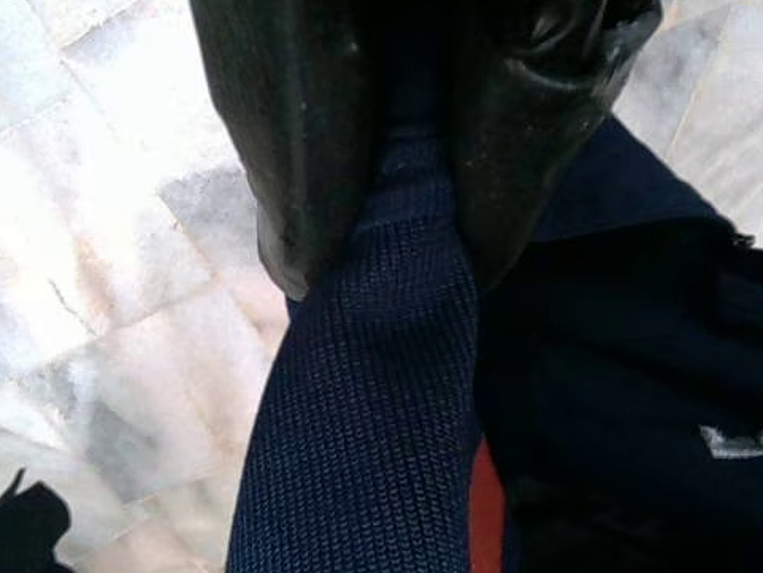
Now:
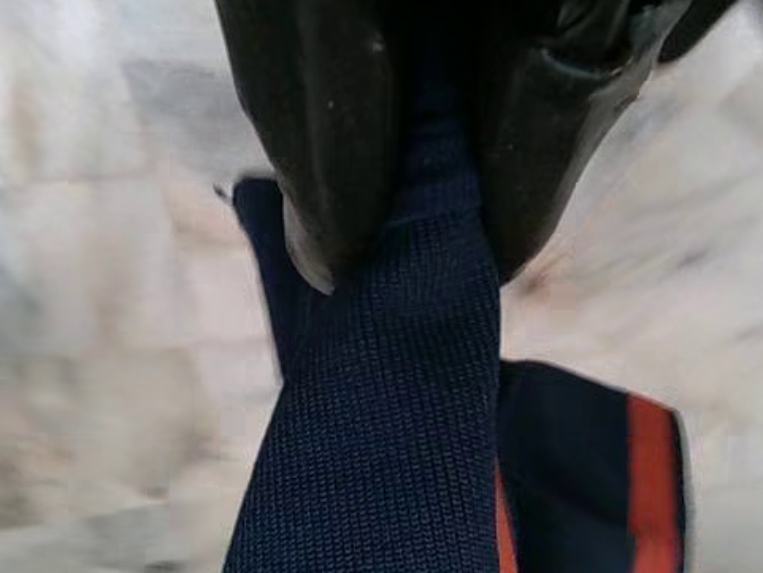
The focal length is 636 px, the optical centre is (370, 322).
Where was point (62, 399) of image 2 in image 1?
[205, 521]
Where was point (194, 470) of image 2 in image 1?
hidden
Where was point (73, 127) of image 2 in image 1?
[135, 265]
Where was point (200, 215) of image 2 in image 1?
[274, 307]
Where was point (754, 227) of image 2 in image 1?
out of view
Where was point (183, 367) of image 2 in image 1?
hidden
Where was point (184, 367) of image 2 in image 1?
hidden
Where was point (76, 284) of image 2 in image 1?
[184, 409]
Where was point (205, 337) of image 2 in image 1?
hidden
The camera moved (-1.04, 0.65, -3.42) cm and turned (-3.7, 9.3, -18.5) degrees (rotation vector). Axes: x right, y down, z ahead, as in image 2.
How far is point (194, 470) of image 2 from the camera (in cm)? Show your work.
Match in image 1: hidden, so can't triangulate
Estimated depth ≈ 101.7 cm
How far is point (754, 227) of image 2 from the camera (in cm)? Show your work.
Match in image 1: out of view, so can't triangulate
Estimated depth ≈ 83.1 cm
